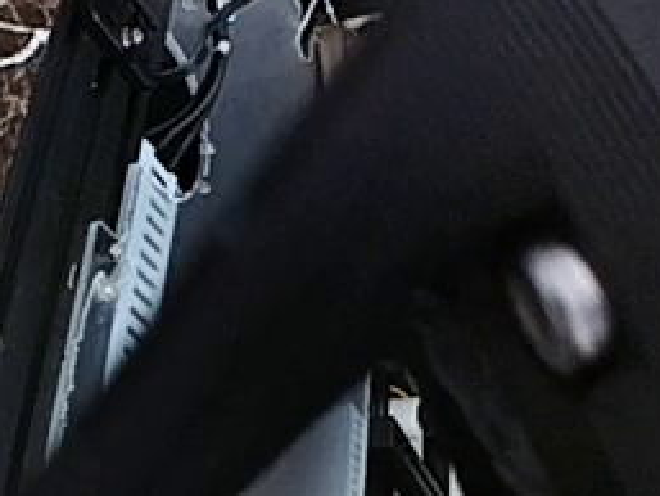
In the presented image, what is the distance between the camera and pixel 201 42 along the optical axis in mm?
541

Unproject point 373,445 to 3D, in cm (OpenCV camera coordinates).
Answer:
(4.2, 17.6, 78.3)

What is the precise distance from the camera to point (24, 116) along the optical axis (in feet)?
1.199

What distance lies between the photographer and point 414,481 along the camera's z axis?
0.874m

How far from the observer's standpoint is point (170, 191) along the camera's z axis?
48.7 centimetres

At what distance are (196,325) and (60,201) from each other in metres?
0.353

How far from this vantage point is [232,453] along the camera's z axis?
0.049 meters

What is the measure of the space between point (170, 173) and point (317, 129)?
45.7 cm

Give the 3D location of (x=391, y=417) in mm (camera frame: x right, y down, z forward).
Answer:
(61, 160, 835)

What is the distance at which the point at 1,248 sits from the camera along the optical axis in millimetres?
335

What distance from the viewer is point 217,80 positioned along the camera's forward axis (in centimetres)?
53.8

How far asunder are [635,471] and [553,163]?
0.053 ft

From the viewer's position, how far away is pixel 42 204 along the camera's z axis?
14.48 inches

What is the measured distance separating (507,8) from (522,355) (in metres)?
0.017

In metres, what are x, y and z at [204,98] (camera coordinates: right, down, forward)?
(-0.075, -0.091, 0.531)

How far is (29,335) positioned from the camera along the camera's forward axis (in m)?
0.345
